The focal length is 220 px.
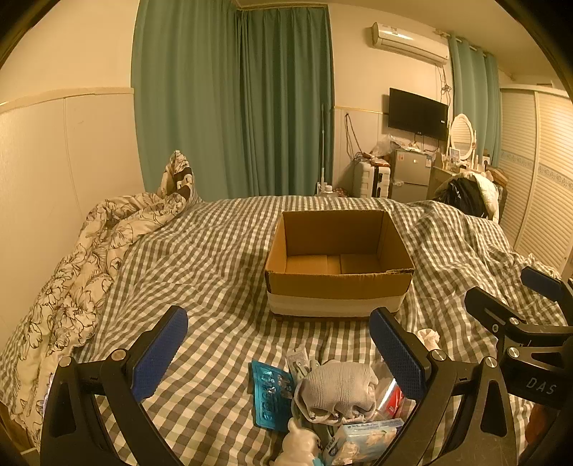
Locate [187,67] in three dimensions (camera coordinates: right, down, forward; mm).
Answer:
(-525, -1022, 877)

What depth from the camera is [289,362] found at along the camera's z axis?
0.930 feet

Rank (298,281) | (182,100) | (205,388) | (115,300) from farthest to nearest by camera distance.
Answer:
(182,100) → (115,300) → (298,281) → (205,388)

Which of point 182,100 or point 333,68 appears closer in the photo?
point 182,100

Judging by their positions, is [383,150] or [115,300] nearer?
[115,300]

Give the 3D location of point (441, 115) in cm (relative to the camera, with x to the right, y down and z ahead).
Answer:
(174.3, -138.9, 155.5)

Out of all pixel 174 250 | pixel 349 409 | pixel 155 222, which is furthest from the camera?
pixel 155 222

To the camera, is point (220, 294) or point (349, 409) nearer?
point (349, 409)

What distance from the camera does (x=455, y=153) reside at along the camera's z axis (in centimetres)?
164.1

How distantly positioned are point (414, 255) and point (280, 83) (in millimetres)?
2171

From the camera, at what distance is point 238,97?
72.58 inches

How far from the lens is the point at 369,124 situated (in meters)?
1.86

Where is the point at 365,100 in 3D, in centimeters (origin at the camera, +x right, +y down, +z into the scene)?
(88.6, -146.1, 175.4)

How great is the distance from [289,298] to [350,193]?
210.8 centimetres

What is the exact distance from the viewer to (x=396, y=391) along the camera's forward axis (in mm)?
180

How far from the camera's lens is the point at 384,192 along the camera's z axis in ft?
5.78

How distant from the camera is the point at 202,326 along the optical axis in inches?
10.71

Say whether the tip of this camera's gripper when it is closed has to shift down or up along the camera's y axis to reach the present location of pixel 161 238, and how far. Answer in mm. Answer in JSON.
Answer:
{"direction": "up", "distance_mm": 51}

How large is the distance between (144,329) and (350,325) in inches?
11.98

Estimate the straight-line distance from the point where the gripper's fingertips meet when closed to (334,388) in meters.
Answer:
0.12

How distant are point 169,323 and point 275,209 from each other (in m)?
0.60

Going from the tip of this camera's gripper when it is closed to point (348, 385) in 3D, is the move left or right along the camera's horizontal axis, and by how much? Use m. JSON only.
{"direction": "right", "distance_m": 0.066}

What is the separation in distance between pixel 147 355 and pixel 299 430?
0.18 m

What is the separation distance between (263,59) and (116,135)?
6.483 ft

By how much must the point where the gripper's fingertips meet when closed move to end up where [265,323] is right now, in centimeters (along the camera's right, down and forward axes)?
(-2.1, 9.6, 22.5)

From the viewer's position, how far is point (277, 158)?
223.8 cm

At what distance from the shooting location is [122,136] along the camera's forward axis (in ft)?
1.84
